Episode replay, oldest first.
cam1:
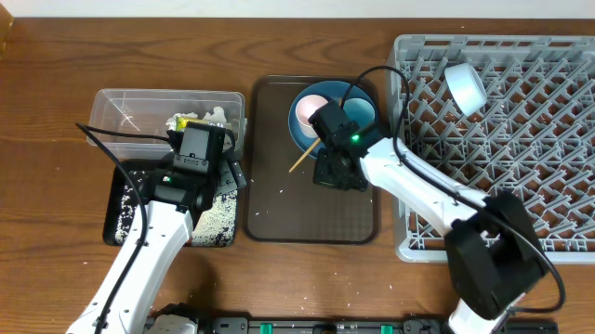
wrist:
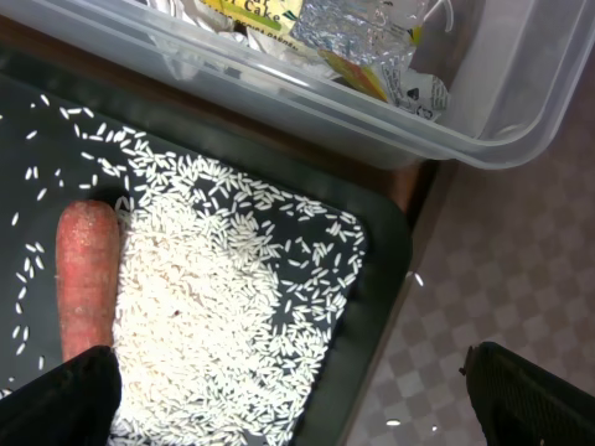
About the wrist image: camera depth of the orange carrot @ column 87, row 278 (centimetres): 17.9
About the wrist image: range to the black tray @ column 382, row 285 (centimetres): 21.1
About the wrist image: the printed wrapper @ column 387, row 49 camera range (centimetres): 19.2
